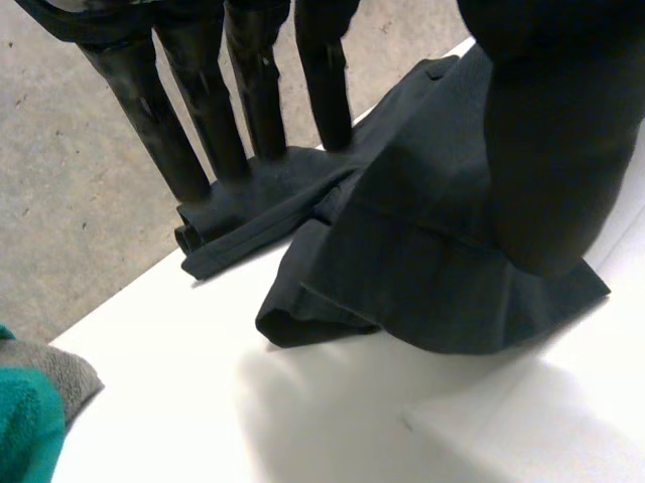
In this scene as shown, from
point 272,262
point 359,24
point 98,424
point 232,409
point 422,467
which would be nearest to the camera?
point 422,467

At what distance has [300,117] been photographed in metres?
0.68

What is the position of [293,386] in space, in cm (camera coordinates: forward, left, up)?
(18.3, 1.4, -6.6)

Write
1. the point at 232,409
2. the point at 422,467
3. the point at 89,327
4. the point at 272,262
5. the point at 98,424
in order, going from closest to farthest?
the point at 422,467 → the point at 232,409 → the point at 98,424 → the point at 272,262 → the point at 89,327

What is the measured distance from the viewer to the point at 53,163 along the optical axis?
0.51 m

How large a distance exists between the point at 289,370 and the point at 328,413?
1.60 inches

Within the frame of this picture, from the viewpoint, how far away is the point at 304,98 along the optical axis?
0.68 m

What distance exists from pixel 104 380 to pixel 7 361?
64mm

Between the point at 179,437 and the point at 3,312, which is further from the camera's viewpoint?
the point at 3,312

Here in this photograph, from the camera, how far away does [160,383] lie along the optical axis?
0.25 meters

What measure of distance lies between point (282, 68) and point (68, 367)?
54.7 cm

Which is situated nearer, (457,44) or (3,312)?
(3,312)

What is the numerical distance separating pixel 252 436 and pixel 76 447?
14.6cm

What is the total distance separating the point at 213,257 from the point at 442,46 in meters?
0.71

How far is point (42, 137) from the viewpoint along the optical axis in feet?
1.64

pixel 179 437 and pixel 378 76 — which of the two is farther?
pixel 378 76

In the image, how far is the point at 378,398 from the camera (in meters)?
0.15

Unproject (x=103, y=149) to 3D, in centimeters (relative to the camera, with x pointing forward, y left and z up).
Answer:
(53.4, 29.9, 13.0)

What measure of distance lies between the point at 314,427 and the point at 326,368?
0.03 metres

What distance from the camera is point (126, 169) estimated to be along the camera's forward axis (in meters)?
0.55

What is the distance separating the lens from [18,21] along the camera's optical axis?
1.562ft

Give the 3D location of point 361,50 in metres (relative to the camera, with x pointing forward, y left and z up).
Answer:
(0.725, -0.070, 0.358)

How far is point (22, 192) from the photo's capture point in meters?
0.49
